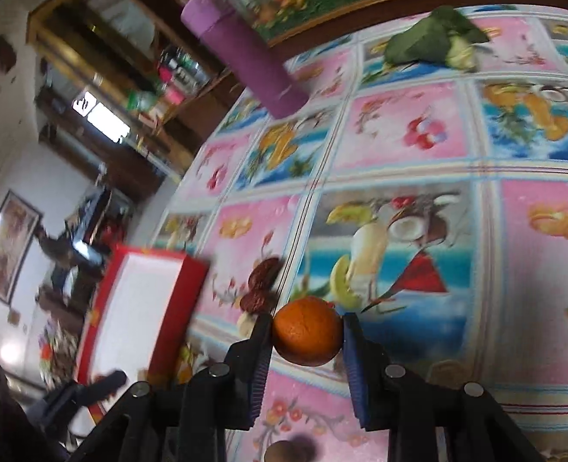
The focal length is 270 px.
Need the camera-distance difference: the surface at [129, 189] minus the surface at [157, 62]. I need it in feet. No need to be exact.
~7 ft
Depth of the surface at [145, 180] from the viewer (feet)? No need to be exact.
~11 ft
Is the surface at [294, 458] nearer to the point the photo was taken from than the surface at [140, 204]? (Y/N)
Y
